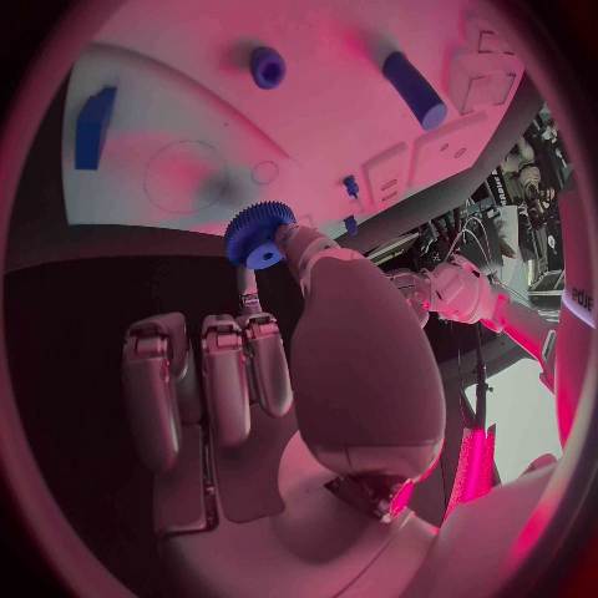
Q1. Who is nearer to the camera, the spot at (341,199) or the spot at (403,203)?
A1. the spot at (341,199)

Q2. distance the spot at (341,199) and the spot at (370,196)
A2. 50 millimetres

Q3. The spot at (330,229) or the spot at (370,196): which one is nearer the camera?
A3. the spot at (370,196)

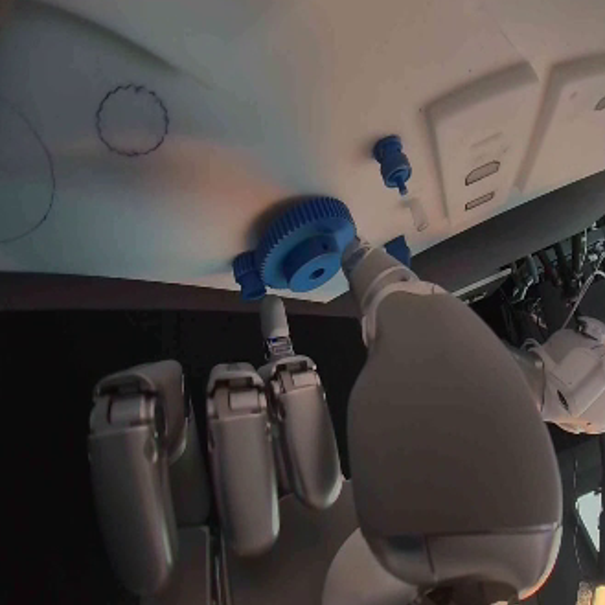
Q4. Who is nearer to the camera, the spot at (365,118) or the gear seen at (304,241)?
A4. the spot at (365,118)

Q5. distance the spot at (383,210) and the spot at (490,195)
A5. 85 millimetres

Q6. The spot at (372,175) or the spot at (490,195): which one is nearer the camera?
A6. the spot at (372,175)

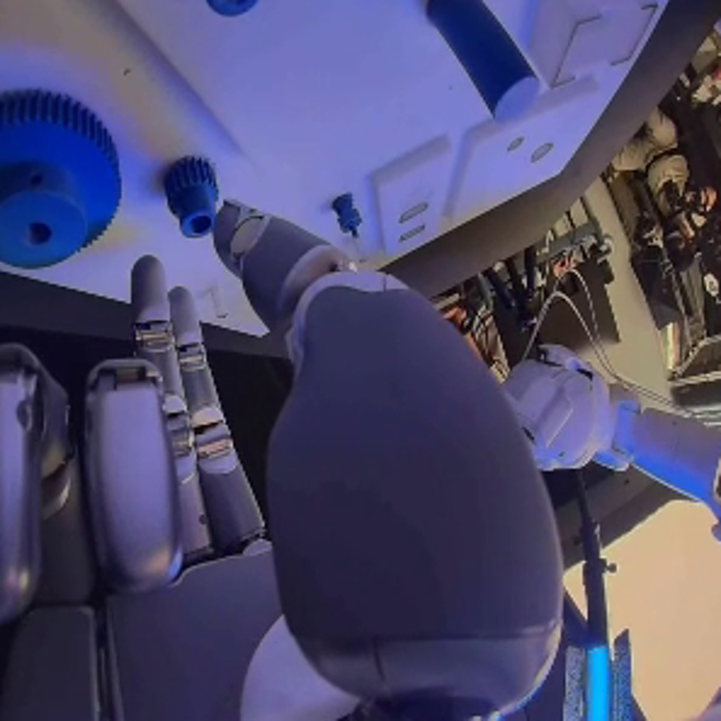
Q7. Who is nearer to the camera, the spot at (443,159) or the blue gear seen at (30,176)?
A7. the blue gear seen at (30,176)

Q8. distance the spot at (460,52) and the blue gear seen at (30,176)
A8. 130 millimetres

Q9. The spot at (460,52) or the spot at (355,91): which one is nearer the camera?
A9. the spot at (460,52)

